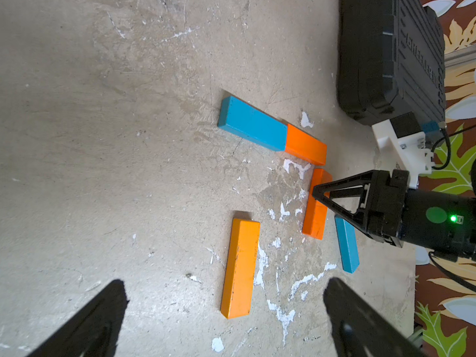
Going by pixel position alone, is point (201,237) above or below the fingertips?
above
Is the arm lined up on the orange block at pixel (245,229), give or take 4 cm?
no
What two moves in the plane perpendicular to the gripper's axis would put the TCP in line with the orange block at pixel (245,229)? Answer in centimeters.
1.7 cm right and 6.7 cm down
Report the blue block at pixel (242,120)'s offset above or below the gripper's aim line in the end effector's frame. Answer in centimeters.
2.6 cm up
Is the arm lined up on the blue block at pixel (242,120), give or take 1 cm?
no
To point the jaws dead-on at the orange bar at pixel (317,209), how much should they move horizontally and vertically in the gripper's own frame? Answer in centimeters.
12.1 cm right and 9.7 cm down
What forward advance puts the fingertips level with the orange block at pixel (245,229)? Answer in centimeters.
about 11.1 cm
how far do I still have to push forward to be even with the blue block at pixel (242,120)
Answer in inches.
about 6.3 in
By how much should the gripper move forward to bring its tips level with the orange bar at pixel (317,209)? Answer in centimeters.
about 18.3 cm
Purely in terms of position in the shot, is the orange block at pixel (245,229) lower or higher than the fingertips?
higher
